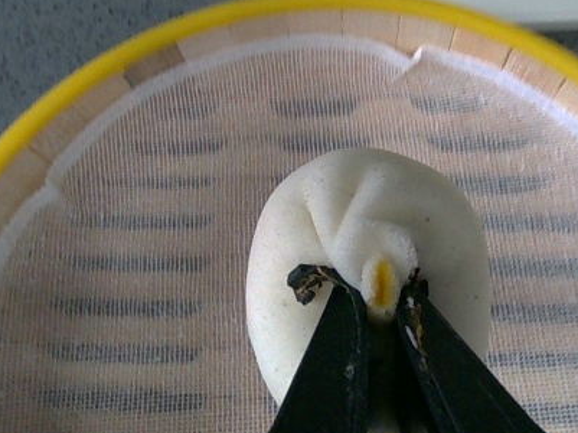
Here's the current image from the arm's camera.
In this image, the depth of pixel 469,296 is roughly 10 centimeters.
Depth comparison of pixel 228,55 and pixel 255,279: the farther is pixel 228,55.
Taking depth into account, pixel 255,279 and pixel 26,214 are 10 centimeters apart.
